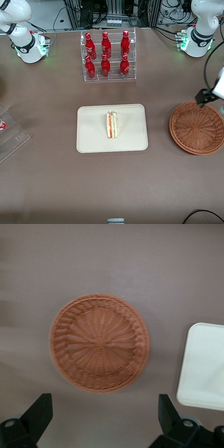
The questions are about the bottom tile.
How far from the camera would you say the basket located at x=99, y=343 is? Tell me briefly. Close to 564 mm.
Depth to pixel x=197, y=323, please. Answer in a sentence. It's 531 mm away.
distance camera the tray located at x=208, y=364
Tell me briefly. About 545 mm from the camera.
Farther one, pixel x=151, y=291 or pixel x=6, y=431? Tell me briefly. Pixel x=151, y=291, by depth.
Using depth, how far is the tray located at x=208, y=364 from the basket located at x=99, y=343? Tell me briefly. ~344 mm
